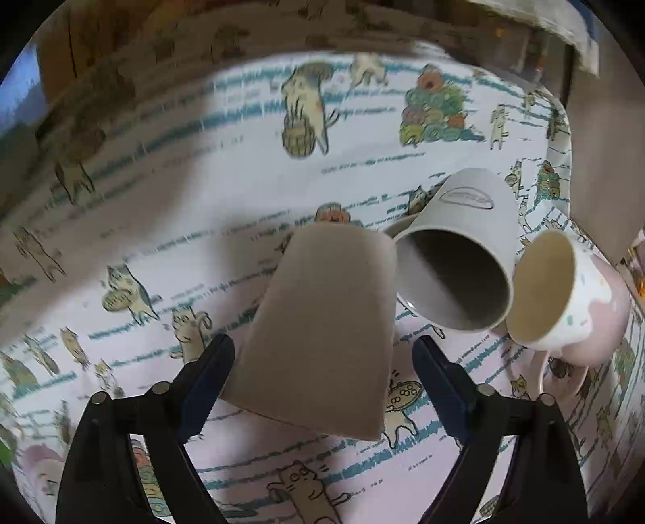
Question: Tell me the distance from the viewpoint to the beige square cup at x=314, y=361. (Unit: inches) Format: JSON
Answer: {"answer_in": 3}

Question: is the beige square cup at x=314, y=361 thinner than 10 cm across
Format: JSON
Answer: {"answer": true}

